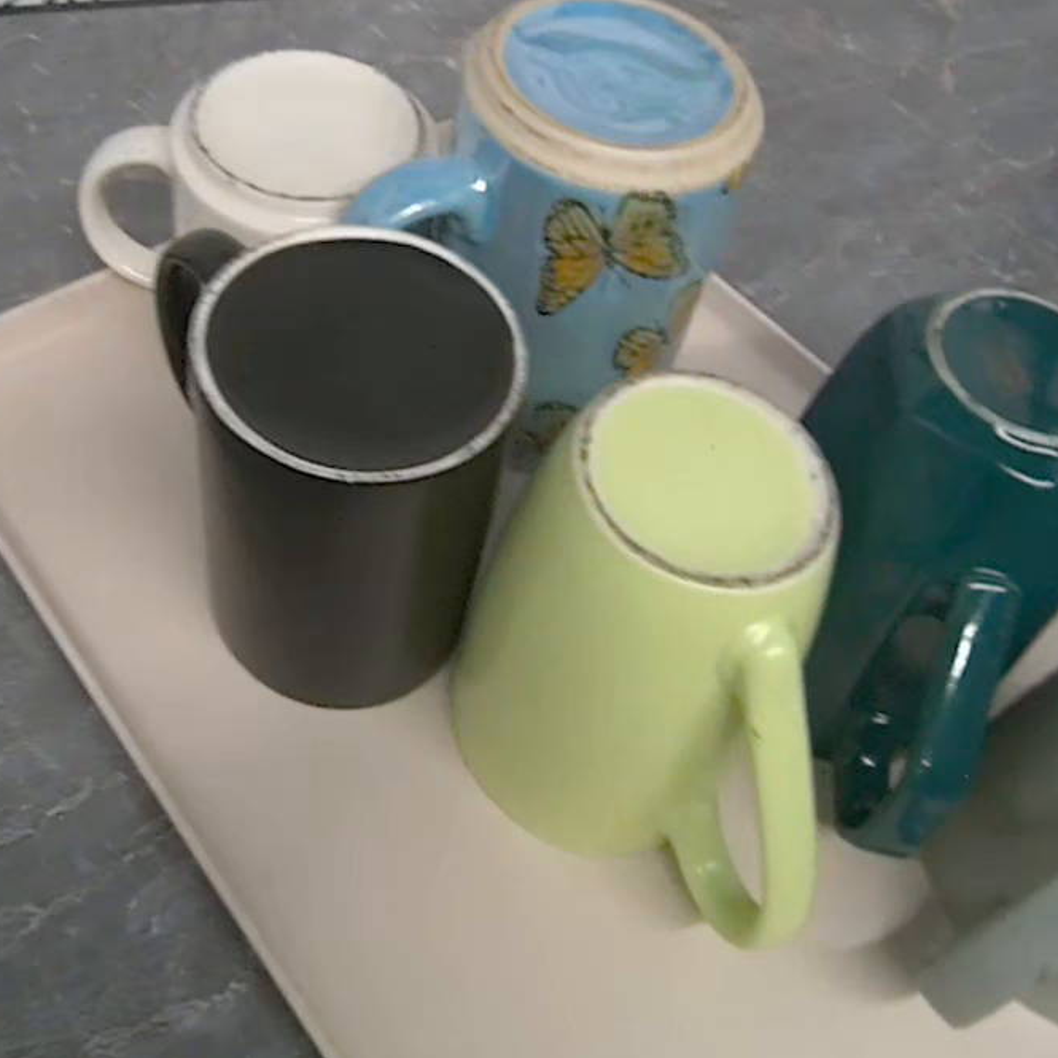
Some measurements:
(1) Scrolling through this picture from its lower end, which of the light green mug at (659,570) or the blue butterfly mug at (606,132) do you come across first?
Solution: The light green mug
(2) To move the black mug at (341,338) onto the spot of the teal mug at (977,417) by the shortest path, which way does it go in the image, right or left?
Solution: Right
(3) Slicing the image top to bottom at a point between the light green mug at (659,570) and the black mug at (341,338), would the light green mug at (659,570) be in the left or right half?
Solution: Right
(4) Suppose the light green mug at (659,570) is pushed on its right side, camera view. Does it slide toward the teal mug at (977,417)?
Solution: No
